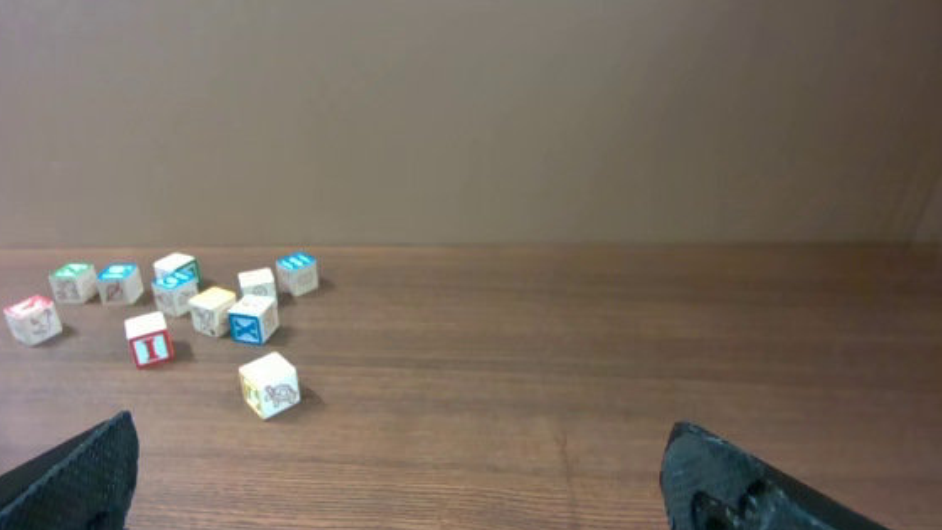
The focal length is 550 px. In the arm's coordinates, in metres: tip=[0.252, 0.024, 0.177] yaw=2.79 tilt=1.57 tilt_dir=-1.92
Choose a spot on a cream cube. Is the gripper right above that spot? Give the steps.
Cream cube: pixel (212, 305)
Going straight down, the gripper lands: below the image
Gap right in the image ≈ -0.167 m
Gap up in the image ≈ 0.332 m
Image right, in the arm's axes = (cos(yaw), sin(yaw)) = (cos(2.79), sin(2.79)) = (-0.939, 0.344)
Image up, in the arm's axes = (-sin(yaw), cos(yaw)) = (-0.344, -0.939)
Move = gap right × image right + gap up × image up = -0.167 × (-0.939, 0.344) + 0.332 × (-0.344, -0.939) = (0.043, -0.369) m
Target = tip + move = (0.252, 0.024) + (0.043, -0.369) = (0.295, -0.345) m
Length of the move = √(0.043² + (-0.369)²) = 0.371 m
Lined up (within 0.02 m)? 0.371 ≥ 0.02, so no
